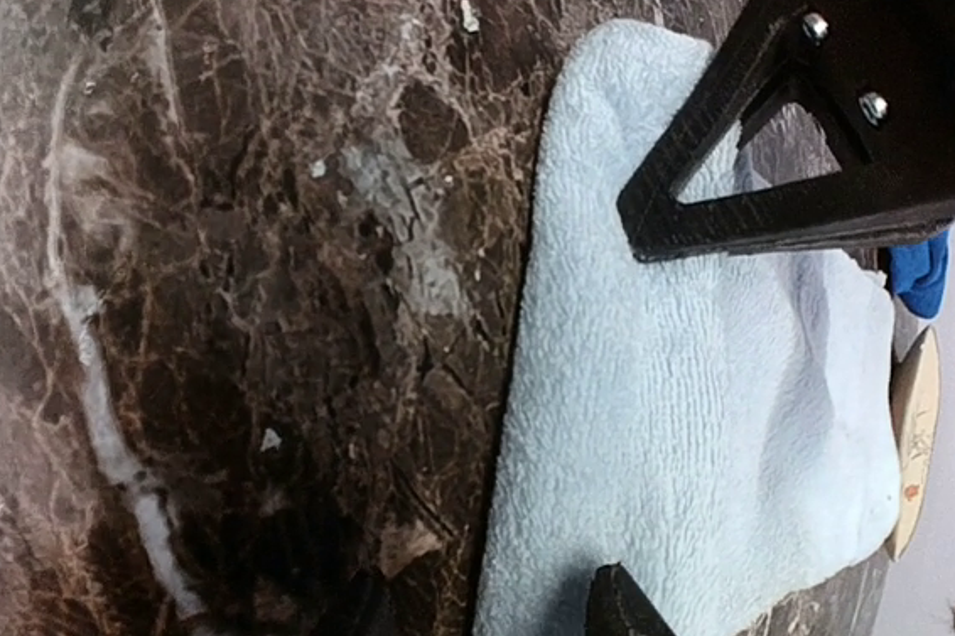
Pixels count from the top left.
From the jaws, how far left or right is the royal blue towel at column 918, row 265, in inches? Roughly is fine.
It comes to 12 inches to the right.
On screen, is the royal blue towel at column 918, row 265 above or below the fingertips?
In the image, the royal blue towel at column 918, row 265 is above the fingertips.
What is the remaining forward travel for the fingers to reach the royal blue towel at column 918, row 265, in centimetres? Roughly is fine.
About 25 centimetres.
